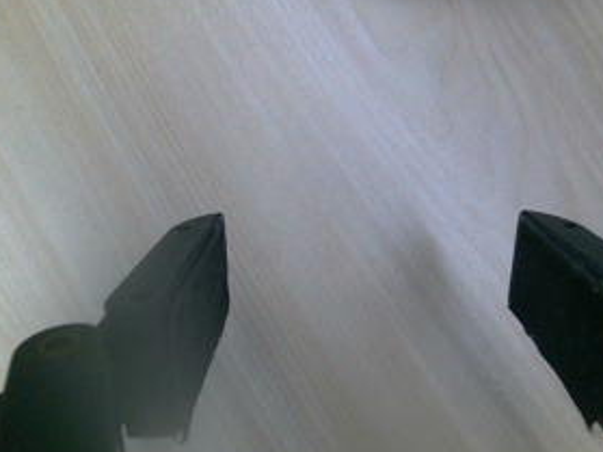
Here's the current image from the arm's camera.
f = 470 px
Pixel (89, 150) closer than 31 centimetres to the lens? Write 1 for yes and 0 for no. 1
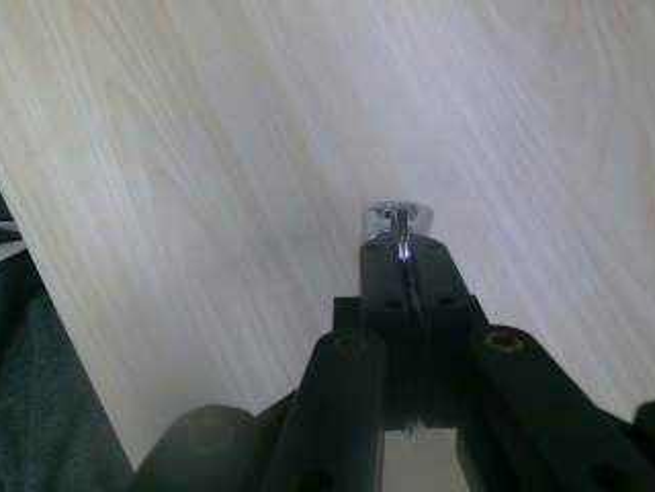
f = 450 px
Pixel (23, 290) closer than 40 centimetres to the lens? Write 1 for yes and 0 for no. 1
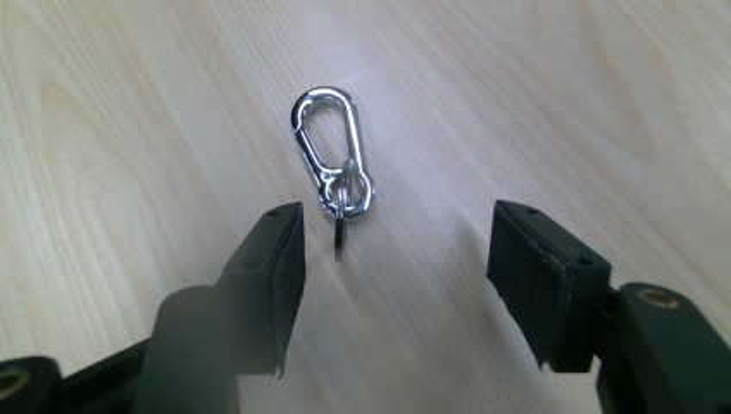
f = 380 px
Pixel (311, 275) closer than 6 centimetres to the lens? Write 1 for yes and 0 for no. 0
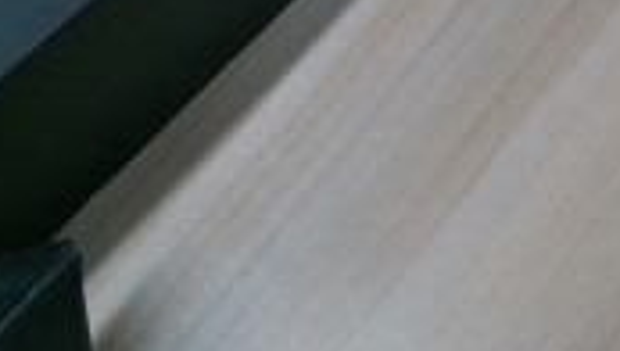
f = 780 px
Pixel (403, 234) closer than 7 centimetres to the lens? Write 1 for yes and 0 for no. 0
